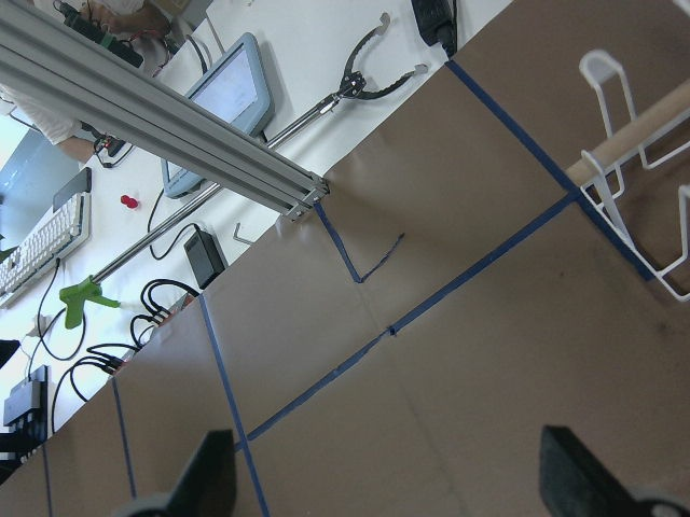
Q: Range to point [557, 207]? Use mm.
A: roughly 481 mm
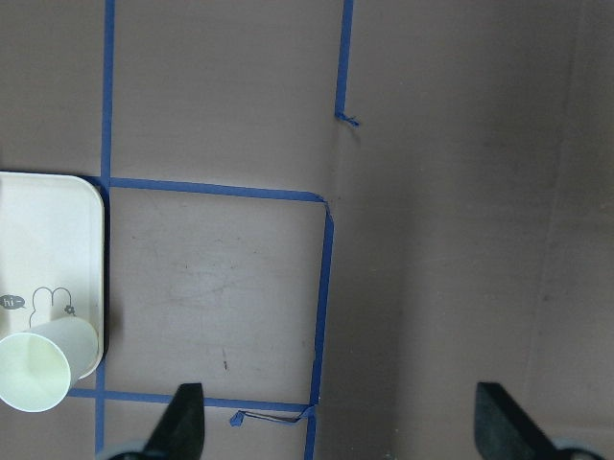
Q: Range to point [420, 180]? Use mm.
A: roughly 474 mm
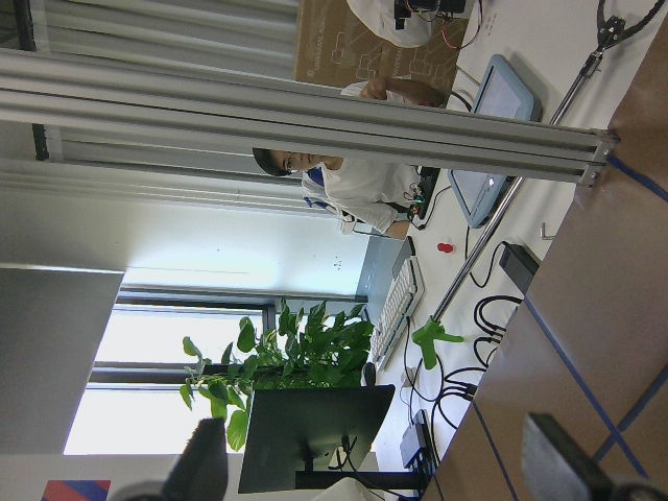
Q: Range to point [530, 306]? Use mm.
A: roughly 724 mm
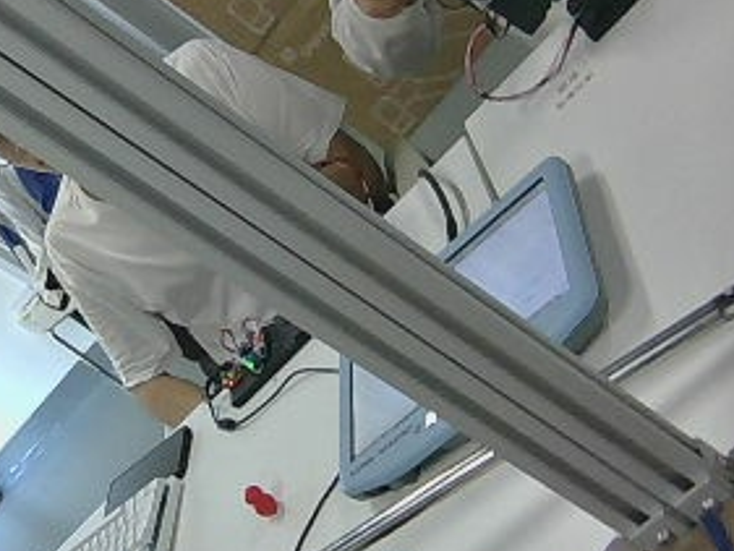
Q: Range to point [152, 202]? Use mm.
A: roughly 532 mm
